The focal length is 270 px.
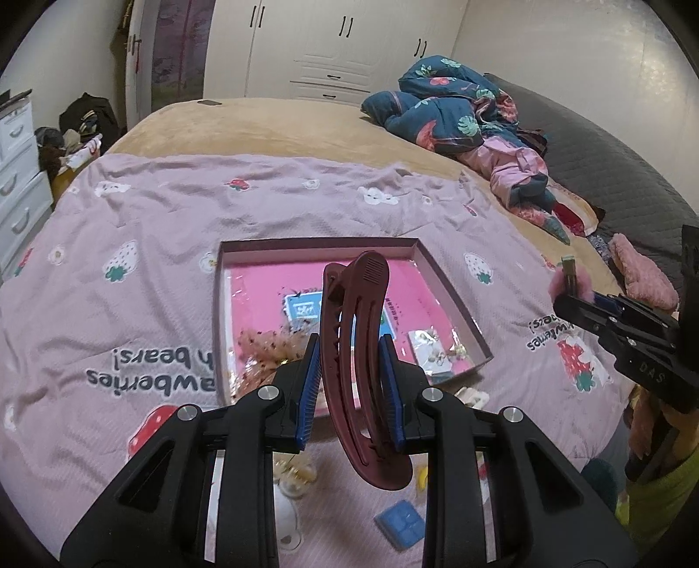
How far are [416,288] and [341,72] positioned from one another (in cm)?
251.4

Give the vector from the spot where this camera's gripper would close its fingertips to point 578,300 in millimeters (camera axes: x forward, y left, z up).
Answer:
(8, -162, 19)

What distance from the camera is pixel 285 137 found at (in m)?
0.761

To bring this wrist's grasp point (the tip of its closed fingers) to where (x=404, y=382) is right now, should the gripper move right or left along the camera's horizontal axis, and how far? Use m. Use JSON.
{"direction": "right", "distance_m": 0.019}

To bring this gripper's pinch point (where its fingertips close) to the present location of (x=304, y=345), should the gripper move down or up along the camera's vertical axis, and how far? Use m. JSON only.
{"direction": "down", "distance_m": 0.029}

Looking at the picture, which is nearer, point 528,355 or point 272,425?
point 272,425

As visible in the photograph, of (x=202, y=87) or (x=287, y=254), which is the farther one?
(x=202, y=87)

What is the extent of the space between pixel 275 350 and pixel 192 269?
0.167m

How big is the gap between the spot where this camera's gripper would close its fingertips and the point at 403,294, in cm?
25.9

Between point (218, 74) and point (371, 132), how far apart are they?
1.781 m

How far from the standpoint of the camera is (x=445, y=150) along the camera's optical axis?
3.396 ft

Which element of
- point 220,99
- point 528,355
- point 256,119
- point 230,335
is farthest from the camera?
point 220,99

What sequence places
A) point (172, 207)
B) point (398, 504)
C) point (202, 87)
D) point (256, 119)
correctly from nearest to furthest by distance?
point (398, 504) → point (172, 207) → point (256, 119) → point (202, 87)

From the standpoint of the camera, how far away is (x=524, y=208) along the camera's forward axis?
783 millimetres

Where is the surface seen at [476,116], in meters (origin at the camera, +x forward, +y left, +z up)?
(0.949, -0.571, 0.731)

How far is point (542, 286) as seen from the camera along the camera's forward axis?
46.6cm

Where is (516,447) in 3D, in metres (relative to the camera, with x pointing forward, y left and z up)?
(0.048, -0.043, -0.043)

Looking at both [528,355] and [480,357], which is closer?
[480,357]

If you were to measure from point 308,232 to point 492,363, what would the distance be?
0.334 m

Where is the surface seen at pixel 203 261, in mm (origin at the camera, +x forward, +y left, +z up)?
(319, 193, 22)

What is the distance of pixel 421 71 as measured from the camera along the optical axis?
1.045 m

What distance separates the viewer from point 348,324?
0.113 metres

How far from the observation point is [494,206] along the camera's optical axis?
2.286ft

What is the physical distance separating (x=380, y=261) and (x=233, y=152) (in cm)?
66.8

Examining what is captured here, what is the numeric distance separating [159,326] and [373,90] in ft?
9.119

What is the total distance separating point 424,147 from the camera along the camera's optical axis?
3.478ft

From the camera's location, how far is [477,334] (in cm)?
31.7
